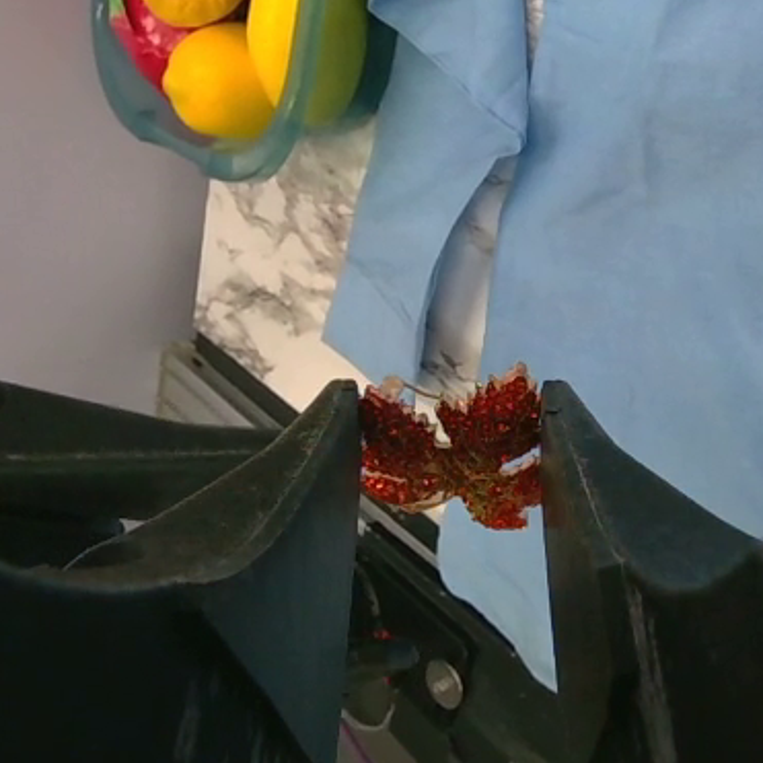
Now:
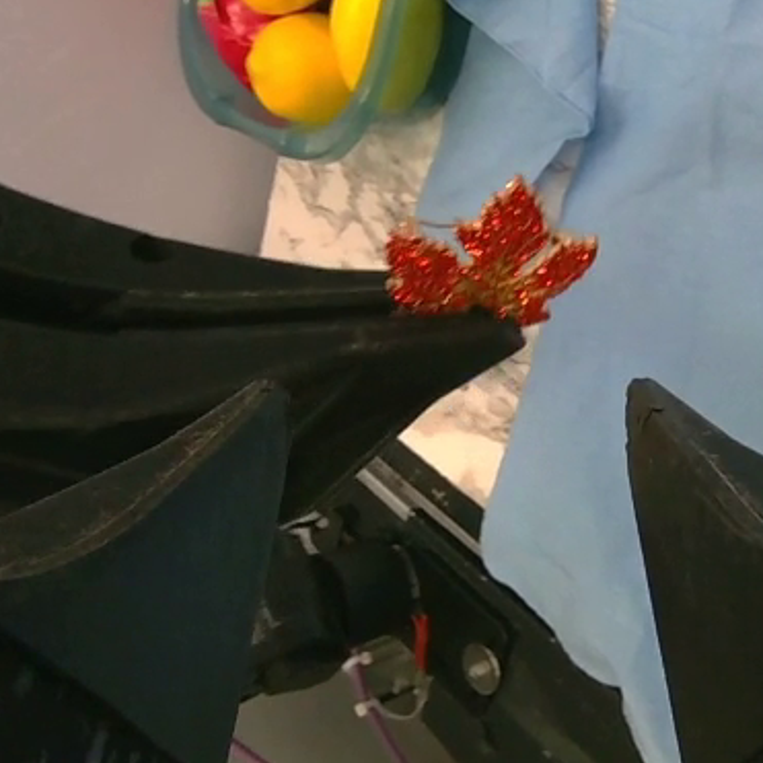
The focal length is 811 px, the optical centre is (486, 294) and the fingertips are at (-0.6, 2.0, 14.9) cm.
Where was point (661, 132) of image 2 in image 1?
[594, 150]
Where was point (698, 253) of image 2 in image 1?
[637, 275]
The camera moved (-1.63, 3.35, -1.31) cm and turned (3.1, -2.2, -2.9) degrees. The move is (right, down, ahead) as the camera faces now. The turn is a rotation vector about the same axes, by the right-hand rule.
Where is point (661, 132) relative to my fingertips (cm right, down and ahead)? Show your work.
Same point in image 1: (594, 150)
Lens distortion: small
Without the rotation = (594, 150) rotated by (-3.1, 2.2, 2.9) degrees = (631, 201)
Disparity in y = 201 - 132 = 69 px
Pixels from centre = 201 - 294 = -93 px
Depth = (focal length × move down - pixels from centre × move ahead) / disparity = (811 × 3.35 - (-93) × (-1.31)) / 69 = (2716.85 - 121.83) / 69 = 2595.02 / 69 = 37.6 cm
Right of the camera = (x - centre x) × depth / focal length = (661 - 486) × 37.6 / 811 = 8.1 cm
Down from the camera = (y - centre y) × depth / focal length = (132 - 294) × 37.6 / 811 = -7.5 cm
From the fingertips = (right, down, depth) - fingertips = (8.1, -7.5, 37.6) - (-0.6, 2.0, 14.9) = (8.7, -9.5, 22.7) cm
If I closed now, would that point be between the fingertips? no
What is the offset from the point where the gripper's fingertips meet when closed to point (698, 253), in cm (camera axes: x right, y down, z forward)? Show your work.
Same point in image 1: (637, 275)
Lens distortion: small
Without the rotation = (637, 275) rotated by (-3.1, 2.2, 2.9) degrees = (669, 327)
Disparity in y = 327 - 253 = 74 px
Pixels from centre = 327 - 294 = 33 px
Depth = (focal length × move down - pixels from centre × move ahead) / disparity = (811 × 3.35 - 33 × (-1.31)) / 74 = (2716.85 - (-43.23)) / 74 = 2760.08 / 74 = 37.3 cm
Right of the camera = (x - centre x) × depth / focal length = (698 - 486) × 37.3 / 811 = 9.8 cm
Down from the camera = (y - centre y) × depth / focal length = (253 - 294) × 37.3 / 811 = -1.9 cm
From the fingertips = (right, down, depth) - fingertips = (9.8, -1.9, 37.3) - (-0.6, 2.0, 14.9) = (10.4, -3.9, 22.4) cm
If I closed now, would that point be between the fingertips? no
